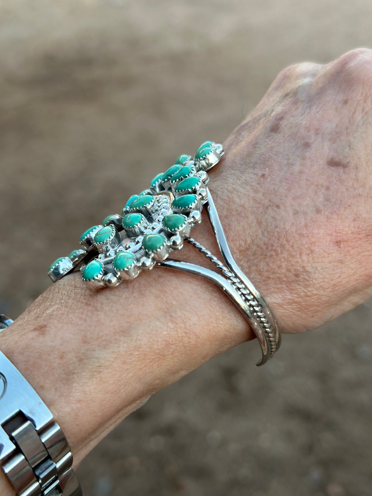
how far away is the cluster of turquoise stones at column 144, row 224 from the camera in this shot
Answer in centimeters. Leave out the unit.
18.2
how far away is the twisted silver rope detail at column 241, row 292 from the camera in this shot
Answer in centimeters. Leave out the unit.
17.4
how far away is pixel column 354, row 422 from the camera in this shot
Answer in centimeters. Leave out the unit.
23.8
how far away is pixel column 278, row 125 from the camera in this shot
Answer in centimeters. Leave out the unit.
19.8
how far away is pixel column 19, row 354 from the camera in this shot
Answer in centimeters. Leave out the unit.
17.1
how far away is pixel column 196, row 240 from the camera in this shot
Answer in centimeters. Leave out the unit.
18.5
